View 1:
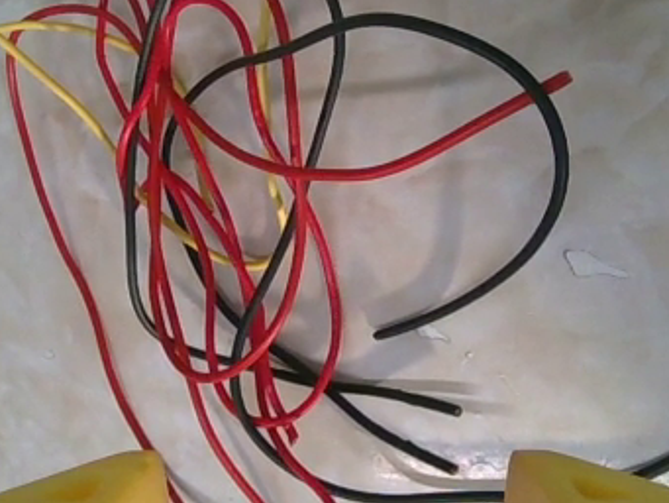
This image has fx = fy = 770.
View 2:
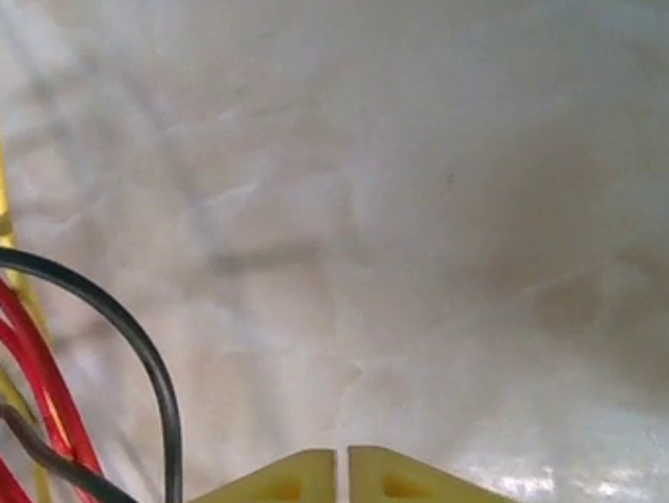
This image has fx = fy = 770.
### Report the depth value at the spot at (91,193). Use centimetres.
About 15.1 cm

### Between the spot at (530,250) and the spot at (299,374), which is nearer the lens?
The spot at (530,250)

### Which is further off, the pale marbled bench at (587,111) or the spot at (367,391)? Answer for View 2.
The spot at (367,391)

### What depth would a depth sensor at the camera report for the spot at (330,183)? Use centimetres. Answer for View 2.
About 12.0 cm

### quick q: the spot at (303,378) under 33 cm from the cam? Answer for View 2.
Yep

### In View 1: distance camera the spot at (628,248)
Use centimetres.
About 19.7 cm

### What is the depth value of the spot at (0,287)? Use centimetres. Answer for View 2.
About 15.6 cm

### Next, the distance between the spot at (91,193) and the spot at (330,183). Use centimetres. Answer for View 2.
About 5.7 cm

